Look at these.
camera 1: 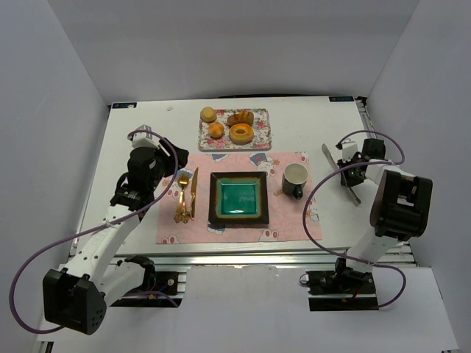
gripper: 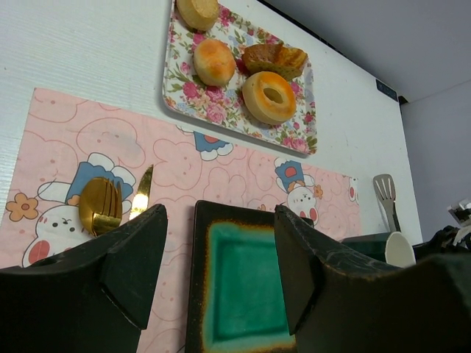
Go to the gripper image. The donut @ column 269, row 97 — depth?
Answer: 0.463 meters
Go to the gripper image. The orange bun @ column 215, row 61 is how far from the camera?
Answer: 0.396 meters
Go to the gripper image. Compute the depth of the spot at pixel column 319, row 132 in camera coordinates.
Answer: 0.562 meters
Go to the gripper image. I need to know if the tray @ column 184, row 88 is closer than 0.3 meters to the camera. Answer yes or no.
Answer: No
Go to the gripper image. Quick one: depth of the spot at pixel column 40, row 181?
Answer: 0.283 meters
